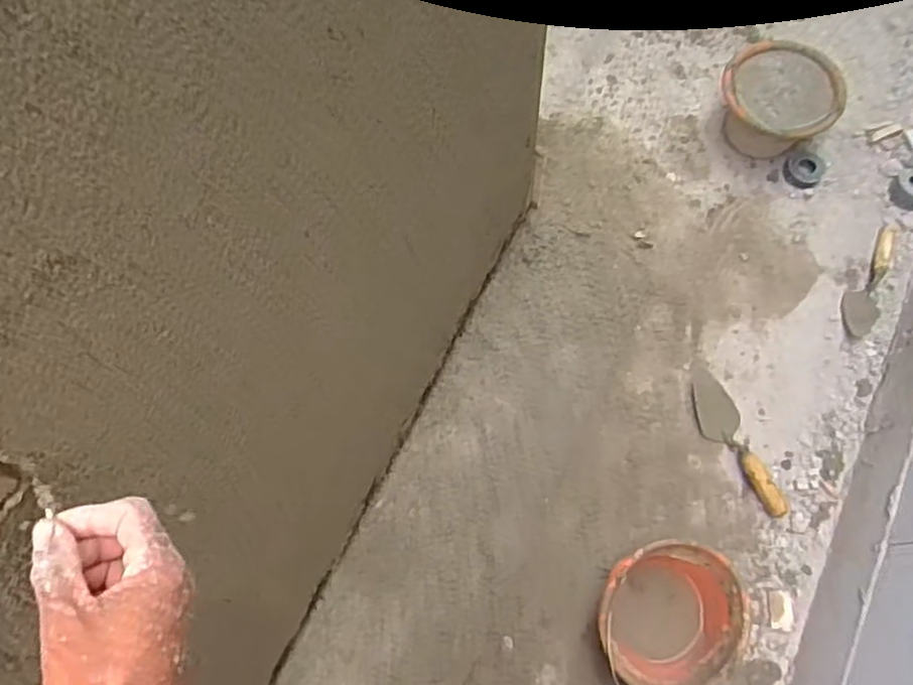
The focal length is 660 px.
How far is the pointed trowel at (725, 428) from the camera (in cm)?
133.4
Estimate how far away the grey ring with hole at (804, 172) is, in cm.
156.2
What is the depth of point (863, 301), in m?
1.424
